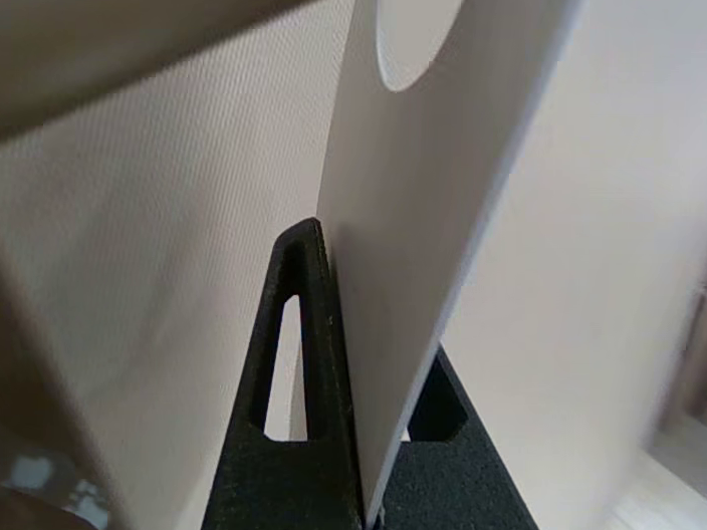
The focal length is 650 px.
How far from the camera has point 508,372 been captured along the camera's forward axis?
0.494 metres

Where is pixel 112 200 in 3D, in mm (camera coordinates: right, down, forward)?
(-72, -19, 187)

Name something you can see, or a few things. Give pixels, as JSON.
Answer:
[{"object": "sign", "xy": [429, 233]}]

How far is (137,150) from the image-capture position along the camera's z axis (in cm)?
18.7

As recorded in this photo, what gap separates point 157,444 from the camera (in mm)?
243

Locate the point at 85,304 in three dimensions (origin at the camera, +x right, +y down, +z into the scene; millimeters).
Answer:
(-84, 12, 195)

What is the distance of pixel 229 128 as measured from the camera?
0.682ft

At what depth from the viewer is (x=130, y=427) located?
0.229 metres

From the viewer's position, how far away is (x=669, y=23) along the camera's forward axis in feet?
1.584

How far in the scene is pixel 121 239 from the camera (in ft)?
0.640

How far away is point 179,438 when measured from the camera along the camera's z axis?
0.827 ft
